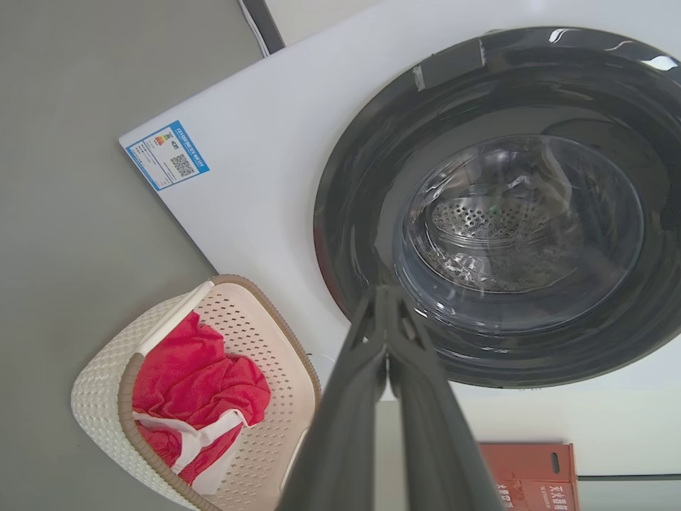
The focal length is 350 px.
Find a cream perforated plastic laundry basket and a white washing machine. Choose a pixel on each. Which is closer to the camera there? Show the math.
Cream perforated plastic laundry basket: at (235, 309), depth ≈ 49.3 cm
White washing machine: at (544, 160), depth ≈ 40.4 cm
Comparison: 40.4 < 49.3
Answer: white washing machine
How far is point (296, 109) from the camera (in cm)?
38.4
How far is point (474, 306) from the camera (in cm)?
53.8
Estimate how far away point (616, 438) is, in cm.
119.7
